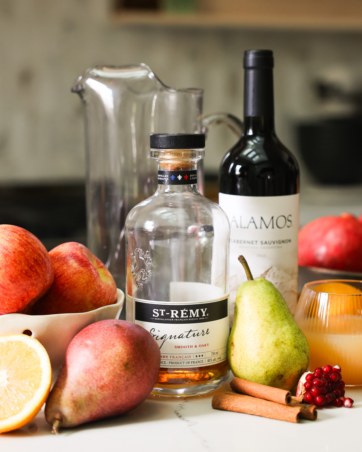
As seen in the photo, which lies farther from the camera: the glass pitcher at (128,147) or the red apple at (77,282)?
A) the glass pitcher B) the red apple
A) the glass pitcher
Of the alamos wine bottle at (262,189) and the red pear at (104,373), which sits deeper in the scene?
A) the alamos wine bottle B) the red pear
A) the alamos wine bottle
What's the z-distance of the cinnamon stick at (255,406) from the camera?
A) 14.5 cm B) 30.1 cm C) 7.0 cm D) 62.6 cm
D) 62.6 cm
